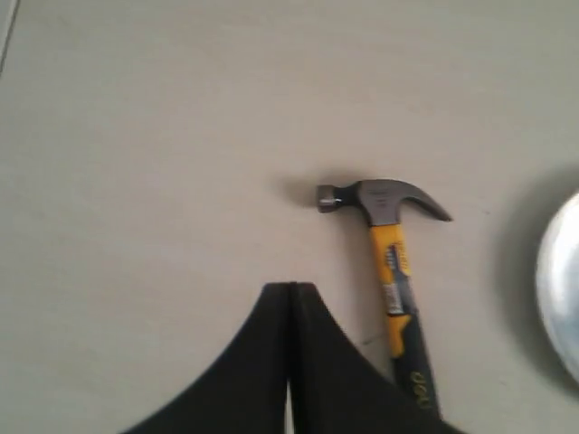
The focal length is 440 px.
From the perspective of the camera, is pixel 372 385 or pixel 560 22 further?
pixel 560 22

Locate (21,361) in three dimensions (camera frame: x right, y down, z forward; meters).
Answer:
(-0.222, 0.137, 0.375)

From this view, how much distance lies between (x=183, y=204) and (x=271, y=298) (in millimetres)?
299

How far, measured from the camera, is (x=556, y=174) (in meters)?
0.389

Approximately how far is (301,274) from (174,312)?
0.112m

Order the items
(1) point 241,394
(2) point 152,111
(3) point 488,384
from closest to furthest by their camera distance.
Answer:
(1) point 241,394 → (3) point 488,384 → (2) point 152,111

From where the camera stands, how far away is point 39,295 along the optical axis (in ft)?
1.250

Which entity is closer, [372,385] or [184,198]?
[372,385]

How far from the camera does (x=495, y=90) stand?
40.2 cm

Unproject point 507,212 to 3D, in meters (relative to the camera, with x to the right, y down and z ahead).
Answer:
(0.188, 0.013, 0.384)

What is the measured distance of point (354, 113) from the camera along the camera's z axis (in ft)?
1.311

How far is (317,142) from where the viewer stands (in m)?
0.396

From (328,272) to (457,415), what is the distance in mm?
151

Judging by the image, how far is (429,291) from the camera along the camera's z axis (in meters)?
0.375

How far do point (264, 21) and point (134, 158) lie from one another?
0.567 feet

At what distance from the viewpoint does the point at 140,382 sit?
14.59 inches

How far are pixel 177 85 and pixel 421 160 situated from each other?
8.96 inches

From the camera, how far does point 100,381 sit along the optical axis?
1.218 feet

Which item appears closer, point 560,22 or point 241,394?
point 241,394

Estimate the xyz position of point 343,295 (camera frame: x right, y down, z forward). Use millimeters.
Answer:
(47, 83, 376)

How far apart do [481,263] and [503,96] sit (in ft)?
0.494

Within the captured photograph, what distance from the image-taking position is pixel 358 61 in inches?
16.02

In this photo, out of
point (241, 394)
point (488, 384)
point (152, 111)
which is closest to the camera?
point (241, 394)
